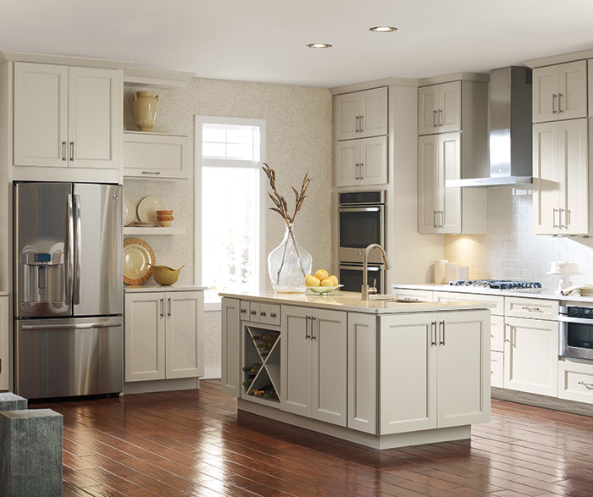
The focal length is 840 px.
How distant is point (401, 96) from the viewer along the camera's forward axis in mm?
7719

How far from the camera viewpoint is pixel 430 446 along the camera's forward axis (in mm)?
5055

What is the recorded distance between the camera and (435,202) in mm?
7695

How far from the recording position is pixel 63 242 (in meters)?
6.54

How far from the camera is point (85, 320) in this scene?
6.63 m

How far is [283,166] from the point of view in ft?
26.9

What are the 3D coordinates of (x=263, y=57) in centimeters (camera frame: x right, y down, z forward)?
(-27, -156, 685)

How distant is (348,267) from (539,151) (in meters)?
2.25

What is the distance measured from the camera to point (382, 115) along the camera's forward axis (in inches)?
307

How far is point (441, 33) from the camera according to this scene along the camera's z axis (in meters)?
5.97

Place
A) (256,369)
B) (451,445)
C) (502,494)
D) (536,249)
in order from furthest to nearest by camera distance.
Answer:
(536,249), (256,369), (451,445), (502,494)

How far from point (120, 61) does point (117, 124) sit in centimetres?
51

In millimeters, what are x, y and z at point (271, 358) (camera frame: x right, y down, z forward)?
(-176, 776, 5906)

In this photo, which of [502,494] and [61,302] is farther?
[61,302]

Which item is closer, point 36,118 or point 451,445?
point 451,445

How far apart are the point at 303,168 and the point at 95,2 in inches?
136

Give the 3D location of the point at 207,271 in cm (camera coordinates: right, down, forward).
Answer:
(-84, 22, 795)

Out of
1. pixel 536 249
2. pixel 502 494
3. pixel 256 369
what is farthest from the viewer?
pixel 536 249

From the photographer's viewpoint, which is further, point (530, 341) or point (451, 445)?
point (530, 341)

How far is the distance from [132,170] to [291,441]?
3.00 m

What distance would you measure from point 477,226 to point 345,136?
62.9 inches

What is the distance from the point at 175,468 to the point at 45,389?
233cm

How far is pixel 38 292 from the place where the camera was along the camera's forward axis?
648 centimetres
